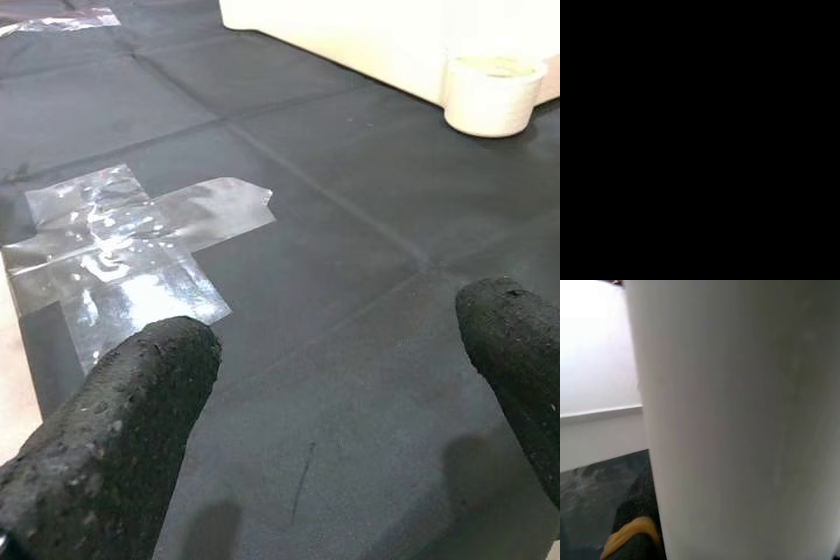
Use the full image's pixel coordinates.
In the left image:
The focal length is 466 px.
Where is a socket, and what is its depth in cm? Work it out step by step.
Location: (494, 93)
Opposite edges: (446, 96), (537, 98)
Apparent span = √((537 − 446)² + (98 − 96)²) = 91 px
Physical span ≈ 5.7 cm
Distance from the camera = focal length × physical span / apparent span = 466 × 5.7 / 91 = 29.2 cm
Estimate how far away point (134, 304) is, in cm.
20.4
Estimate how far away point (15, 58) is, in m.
0.431
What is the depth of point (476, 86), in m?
0.286
